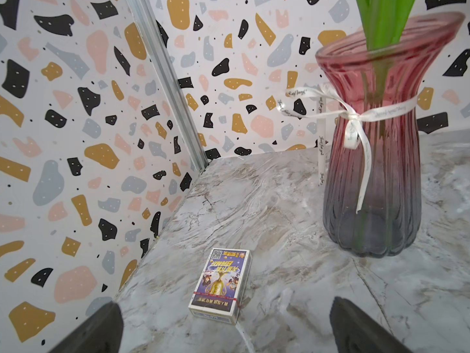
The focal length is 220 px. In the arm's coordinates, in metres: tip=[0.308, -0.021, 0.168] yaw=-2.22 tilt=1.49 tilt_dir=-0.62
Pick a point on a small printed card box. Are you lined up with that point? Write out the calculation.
Small printed card box: pixel (218, 285)
Going straight down, the gripper lands: below the image
Offset right in the image ≈ -0.051 m
Offset up in the image ≈ 0.122 m
Image right, in the arm's axes = (cos(yaw), sin(yaw)) = (cos(-2.22), sin(-2.22)) = (-0.605, -0.797)
Image up, in the arm's axes = (-sin(yaw), cos(yaw)) = (0.797, -0.605)
Move = offset right × image right + offset up × image up = -0.051 × (-0.605, -0.797) + 0.122 × (0.797, -0.605) = (0.128, -0.033) m
Target = tip + move = (0.308, -0.021) + (0.128, -0.033) = (0.436, -0.054) m
Length of the move = √(0.128² + (-0.033)²) = 0.132 m
Lined up (within 0.02 m)? 0.132 ≥ 0.02, so no
